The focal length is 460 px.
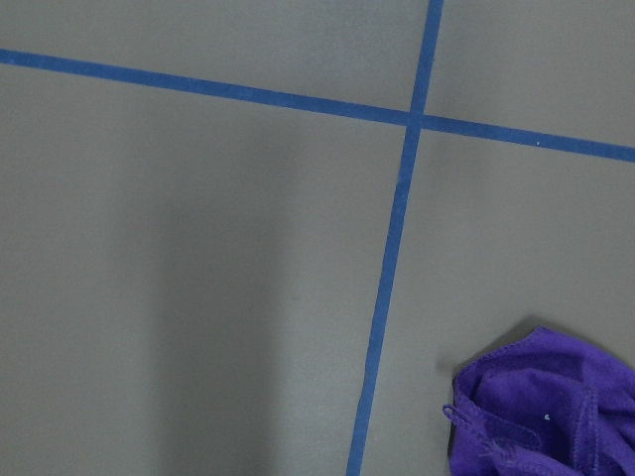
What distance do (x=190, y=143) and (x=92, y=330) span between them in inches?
6.02

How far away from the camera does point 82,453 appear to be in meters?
0.336

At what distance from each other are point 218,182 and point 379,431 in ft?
0.695

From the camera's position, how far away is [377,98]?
31.6 cm

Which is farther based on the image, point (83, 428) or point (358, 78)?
point (83, 428)

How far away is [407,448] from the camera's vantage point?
1.086ft

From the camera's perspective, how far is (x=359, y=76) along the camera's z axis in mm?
315

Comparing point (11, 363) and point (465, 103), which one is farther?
point (11, 363)

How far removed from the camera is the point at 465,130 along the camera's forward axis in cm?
31.5

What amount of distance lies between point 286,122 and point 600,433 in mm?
295

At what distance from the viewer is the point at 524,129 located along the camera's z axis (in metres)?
0.315

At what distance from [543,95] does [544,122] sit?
0.060 feet

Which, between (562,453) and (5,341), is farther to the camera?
(5,341)

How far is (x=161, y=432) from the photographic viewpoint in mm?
333

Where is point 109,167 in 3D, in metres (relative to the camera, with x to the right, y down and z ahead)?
(-0.148, -0.049, 0.324)

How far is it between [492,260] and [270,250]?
0.156 meters

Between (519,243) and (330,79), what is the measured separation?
17.3cm

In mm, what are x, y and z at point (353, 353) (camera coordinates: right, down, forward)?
(25, 83, 327)

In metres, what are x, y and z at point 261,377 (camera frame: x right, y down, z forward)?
(-0.041, 0.101, 0.329)

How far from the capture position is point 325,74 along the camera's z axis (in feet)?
1.036

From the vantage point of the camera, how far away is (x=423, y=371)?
0.327 m
